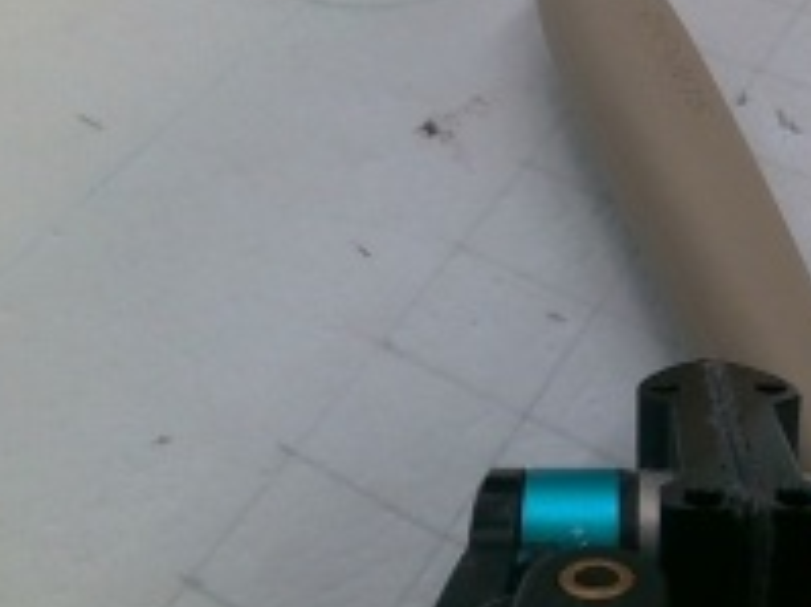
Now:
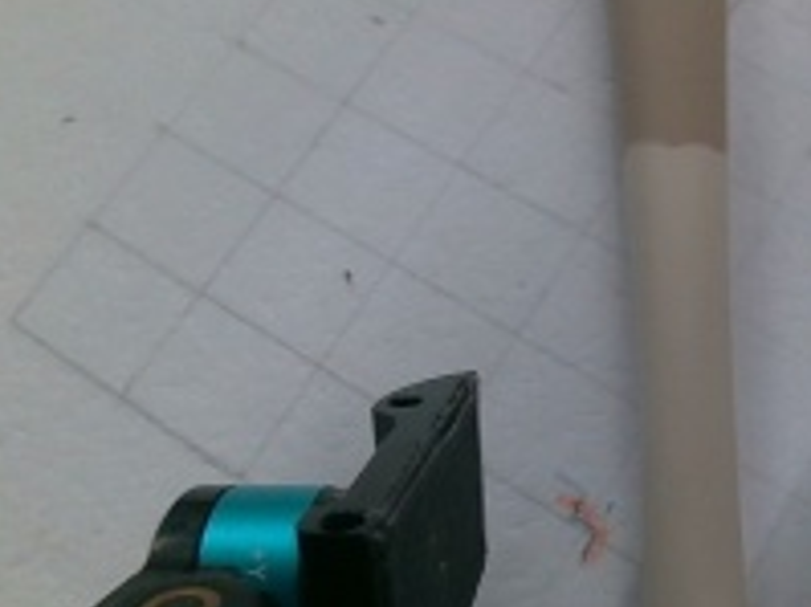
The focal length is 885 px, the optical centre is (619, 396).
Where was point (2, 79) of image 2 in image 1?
[76, 389]
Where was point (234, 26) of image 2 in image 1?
[376, 324]
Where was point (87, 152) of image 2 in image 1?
[187, 483]
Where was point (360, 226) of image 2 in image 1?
hidden
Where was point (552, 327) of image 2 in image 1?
out of view
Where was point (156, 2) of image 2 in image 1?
[279, 296]
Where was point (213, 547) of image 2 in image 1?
on the gripper
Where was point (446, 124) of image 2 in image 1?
hidden
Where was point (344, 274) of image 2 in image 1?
out of view
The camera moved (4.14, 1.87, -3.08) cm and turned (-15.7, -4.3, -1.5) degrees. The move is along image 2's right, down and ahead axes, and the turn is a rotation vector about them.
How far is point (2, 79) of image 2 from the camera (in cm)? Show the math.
In image 1: (76, 389)
Lens distortion: too large to triangulate
Depth by eye: about 14.8 cm
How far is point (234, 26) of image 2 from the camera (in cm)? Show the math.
In image 1: (376, 324)
Lens distortion: small
Without the rotation = (376, 324) rotated by (15.7, 4.3, 1.5) degrees = (439, 65)
Parallax in x = 439 - 234 = 205 px
Pixels from centre = 439 - 619 = -180 px
Depth = (focal length * move right - pixels from centre * move ahead) / parallax = (885 * 4.14 - (-180) * (-3.08)) / 205 = (3663.9 - 554.4) / 205 = 3109.5 / 205 = 15.2 cm
